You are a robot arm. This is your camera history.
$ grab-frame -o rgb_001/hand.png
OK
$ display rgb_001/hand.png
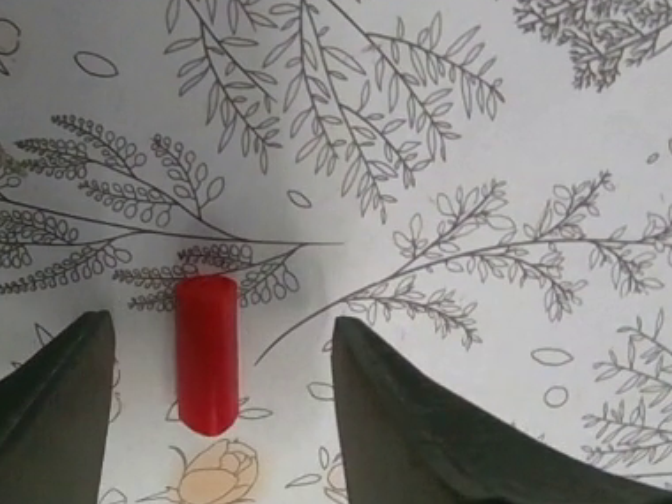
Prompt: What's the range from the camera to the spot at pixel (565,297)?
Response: 182 millimeters

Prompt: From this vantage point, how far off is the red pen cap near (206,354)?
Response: 150 millimeters

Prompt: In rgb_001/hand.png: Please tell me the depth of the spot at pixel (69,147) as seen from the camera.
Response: 135 millimeters

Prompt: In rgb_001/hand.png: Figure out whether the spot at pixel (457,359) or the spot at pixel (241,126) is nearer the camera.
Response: the spot at pixel (241,126)

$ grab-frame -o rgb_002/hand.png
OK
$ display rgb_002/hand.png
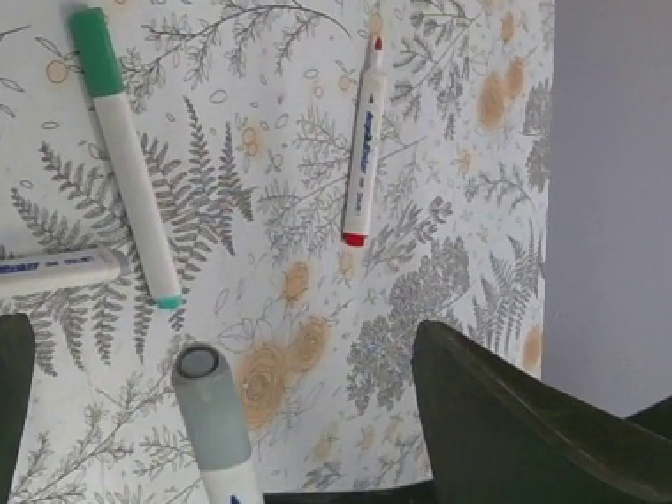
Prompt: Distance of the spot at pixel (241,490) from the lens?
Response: 178 millimeters

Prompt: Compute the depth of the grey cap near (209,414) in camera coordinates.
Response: 161 millimeters

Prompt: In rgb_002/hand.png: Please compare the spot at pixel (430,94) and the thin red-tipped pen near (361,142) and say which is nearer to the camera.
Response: the thin red-tipped pen near (361,142)

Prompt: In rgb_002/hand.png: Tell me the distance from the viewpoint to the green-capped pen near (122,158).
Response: 279 millimeters

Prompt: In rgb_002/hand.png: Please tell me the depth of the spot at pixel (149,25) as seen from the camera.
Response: 289 millimeters

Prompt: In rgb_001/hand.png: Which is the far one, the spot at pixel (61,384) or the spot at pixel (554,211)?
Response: the spot at pixel (554,211)

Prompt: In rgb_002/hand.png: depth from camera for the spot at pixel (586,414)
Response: 100 millimeters

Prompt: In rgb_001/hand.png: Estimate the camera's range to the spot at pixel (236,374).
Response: 156 millimeters

